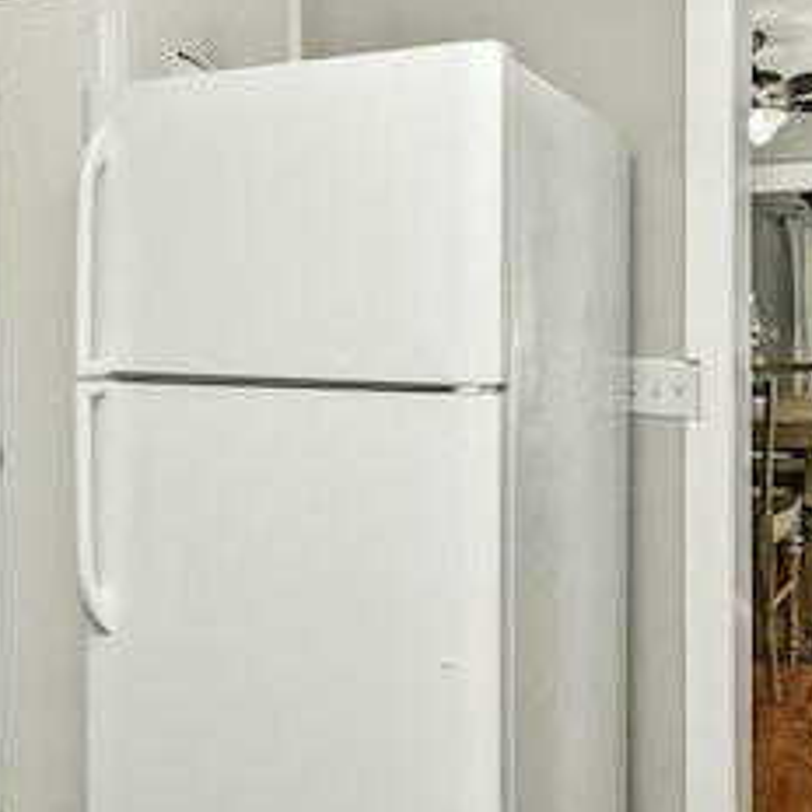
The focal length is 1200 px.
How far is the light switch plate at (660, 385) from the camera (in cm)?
242.0
